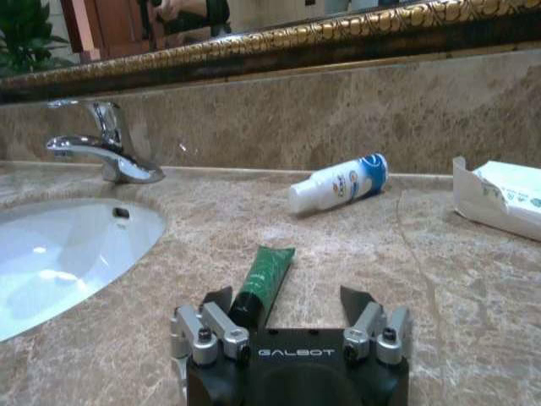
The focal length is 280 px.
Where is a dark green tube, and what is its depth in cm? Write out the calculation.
Position in the image: (263, 276)
Edge pixels: (246, 277), (278, 291)
Span in the image = sqrt((278 - 246)**2 + (291 - 277)**2) = 35 px
True span ~ 2.8 cm
Depth = focal length * true span / span in the image = 280 * 2.8 / 35 = 22.4 cm
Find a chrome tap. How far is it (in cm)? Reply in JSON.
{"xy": [101, 152], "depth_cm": 49.3}
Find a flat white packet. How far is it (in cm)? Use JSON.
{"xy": [502, 198], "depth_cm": 26.3}
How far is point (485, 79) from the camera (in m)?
0.357
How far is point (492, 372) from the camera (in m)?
0.160
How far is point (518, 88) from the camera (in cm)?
34.6
